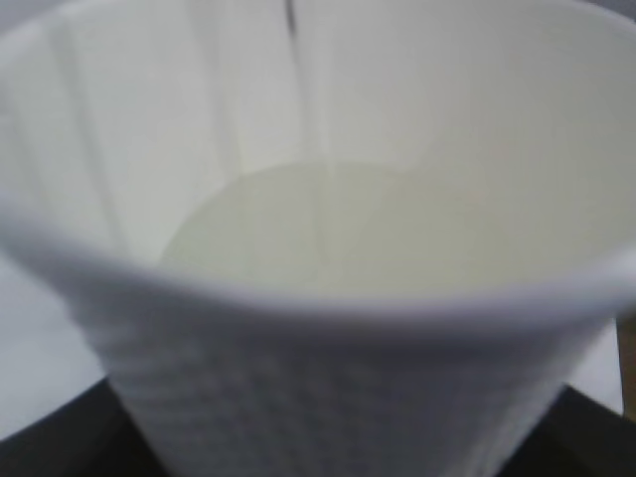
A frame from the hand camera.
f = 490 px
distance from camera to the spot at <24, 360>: 30 cm
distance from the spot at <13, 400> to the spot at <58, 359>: 3 cm
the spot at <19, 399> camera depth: 28 cm
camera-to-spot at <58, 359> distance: 30 cm
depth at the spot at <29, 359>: 30 cm
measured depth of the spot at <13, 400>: 28 cm
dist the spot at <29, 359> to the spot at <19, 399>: 3 cm
